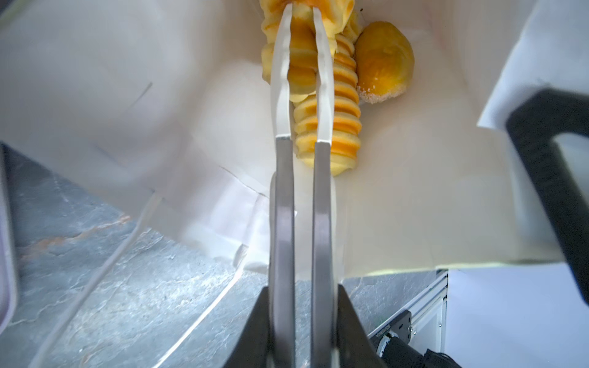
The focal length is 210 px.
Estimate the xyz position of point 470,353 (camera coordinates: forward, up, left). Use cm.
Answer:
(56.4, -44.0, -46.9)

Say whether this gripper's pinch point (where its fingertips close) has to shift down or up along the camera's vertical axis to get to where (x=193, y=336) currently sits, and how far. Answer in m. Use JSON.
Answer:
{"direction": "down", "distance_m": 0.091}

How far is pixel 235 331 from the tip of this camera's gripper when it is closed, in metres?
0.181

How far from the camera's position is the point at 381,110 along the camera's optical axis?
193 mm

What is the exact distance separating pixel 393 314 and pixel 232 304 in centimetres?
35.8

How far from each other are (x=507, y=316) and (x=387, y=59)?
67.6cm

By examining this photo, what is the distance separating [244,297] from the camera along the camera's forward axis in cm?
23.0

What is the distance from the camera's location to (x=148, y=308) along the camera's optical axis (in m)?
0.179

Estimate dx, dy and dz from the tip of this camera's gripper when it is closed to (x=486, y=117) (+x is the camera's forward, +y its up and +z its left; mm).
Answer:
(-8, 76, -79)

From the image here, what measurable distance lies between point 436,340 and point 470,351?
0.309 feet

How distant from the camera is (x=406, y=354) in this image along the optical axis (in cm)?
36.1

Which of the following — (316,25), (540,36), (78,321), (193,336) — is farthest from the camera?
(193,336)

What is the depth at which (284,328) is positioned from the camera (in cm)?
6.8

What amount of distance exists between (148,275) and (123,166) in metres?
0.088

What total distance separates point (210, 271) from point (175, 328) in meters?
0.053

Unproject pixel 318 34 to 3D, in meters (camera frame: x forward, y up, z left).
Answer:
(0.107, 0.071, -0.010)

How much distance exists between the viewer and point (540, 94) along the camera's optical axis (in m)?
0.074

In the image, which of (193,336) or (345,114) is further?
(193,336)

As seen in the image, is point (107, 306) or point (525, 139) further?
point (107, 306)

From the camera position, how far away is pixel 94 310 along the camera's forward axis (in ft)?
0.521

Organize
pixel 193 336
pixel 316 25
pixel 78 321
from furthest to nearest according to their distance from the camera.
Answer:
pixel 193 336 > pixel 78 321 > pixel 316 25

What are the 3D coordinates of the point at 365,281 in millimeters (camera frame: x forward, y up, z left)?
(360, -163, -117)

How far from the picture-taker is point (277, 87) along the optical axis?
94mm

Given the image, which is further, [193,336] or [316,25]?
[193,336]

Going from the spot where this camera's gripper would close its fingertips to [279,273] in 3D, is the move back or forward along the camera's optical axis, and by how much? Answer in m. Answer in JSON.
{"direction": "back", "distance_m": 0.020}

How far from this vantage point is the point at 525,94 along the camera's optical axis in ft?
0.251

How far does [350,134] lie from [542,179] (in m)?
0.105
